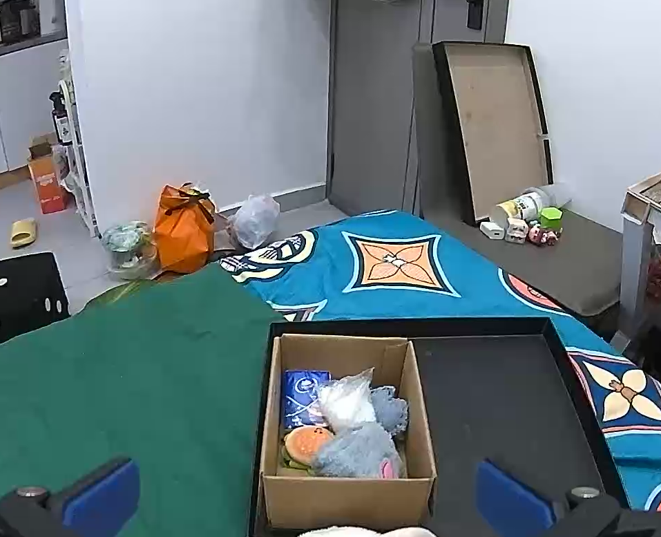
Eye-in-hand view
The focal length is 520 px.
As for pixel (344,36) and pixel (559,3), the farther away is pixel (344,36).
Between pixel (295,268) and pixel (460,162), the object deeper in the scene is pixel (460,162).
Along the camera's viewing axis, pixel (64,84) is one hundred fifty centimetres out.
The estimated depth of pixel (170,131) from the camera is one hundred fifty-seven centimetres.
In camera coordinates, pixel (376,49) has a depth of one hundred fifty-five centimetres.
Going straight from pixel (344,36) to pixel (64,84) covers ninety-five centimetres.
